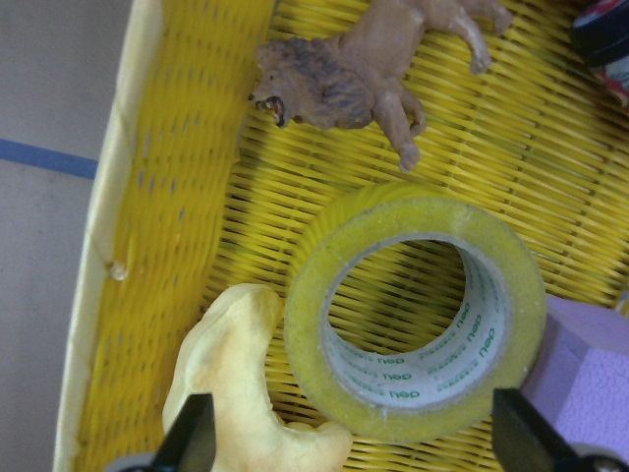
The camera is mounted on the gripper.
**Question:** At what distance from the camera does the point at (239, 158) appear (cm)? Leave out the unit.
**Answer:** 21.4

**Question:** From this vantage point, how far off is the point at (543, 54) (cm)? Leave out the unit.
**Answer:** 21.0

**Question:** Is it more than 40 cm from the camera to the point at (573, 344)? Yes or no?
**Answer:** no

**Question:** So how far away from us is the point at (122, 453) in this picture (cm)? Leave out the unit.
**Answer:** 20.8

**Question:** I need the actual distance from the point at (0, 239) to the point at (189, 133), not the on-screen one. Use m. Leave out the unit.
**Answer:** 0.129

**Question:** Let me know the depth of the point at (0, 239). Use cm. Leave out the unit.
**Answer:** 23.0

